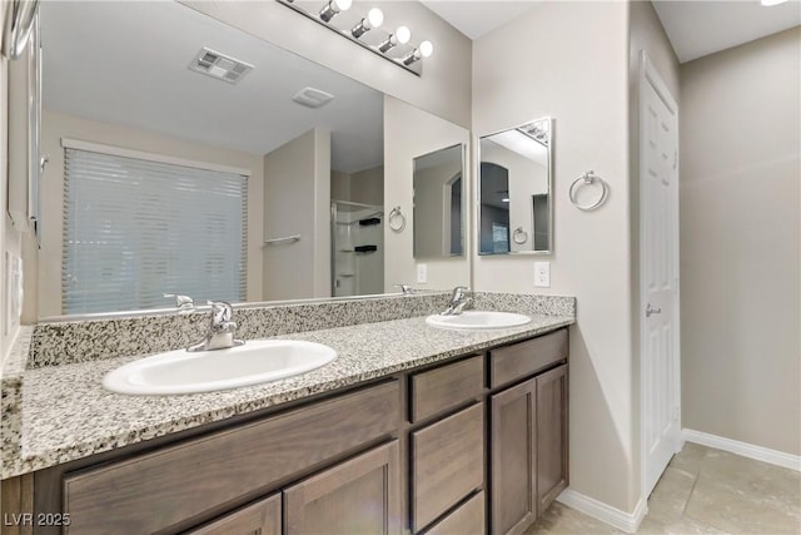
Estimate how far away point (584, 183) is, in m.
1.720
